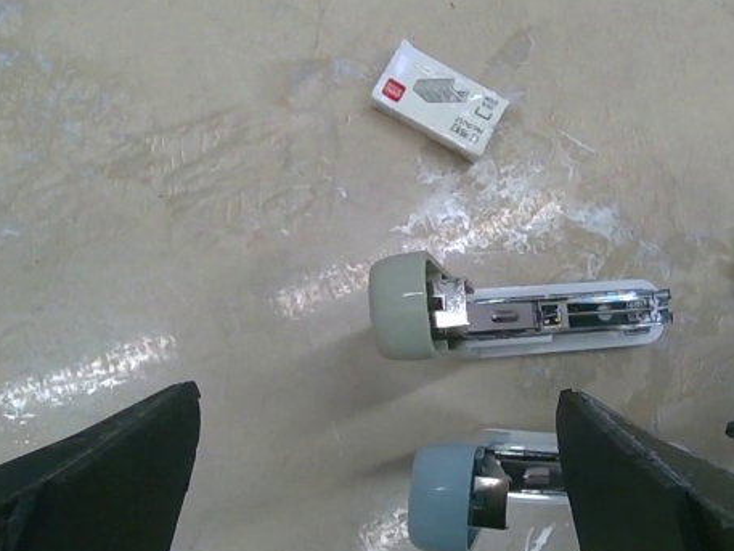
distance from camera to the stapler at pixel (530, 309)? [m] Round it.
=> 0.24m.
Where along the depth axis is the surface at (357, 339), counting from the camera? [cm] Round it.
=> 27cm.
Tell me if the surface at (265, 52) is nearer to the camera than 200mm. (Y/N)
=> N.
